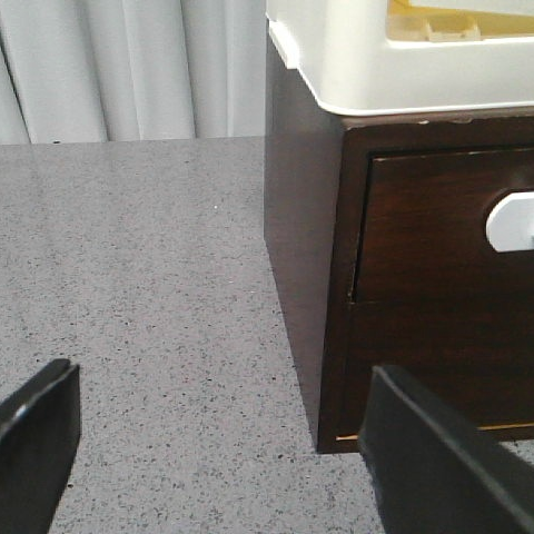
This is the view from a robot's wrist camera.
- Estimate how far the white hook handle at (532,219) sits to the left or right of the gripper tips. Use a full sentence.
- Measured left/right from the fingertips, the white hook handle at (532,219) sits 13.9 cm to the right.
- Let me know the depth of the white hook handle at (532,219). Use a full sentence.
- Along the camera's viewing axis, the white hook handle at (532,219) is 24.7 cm out.
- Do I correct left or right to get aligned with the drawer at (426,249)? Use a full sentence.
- Aligning the TCP with the drawer at (426,249) requires a shift to the right.
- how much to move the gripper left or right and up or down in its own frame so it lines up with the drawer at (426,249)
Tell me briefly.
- Move 9.6 cm to the right and 2.0 cm down.
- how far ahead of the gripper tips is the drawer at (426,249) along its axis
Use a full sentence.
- The forward distance from the fingertips along the tool axis to the drawer at (426,249) is 14.1 cm.
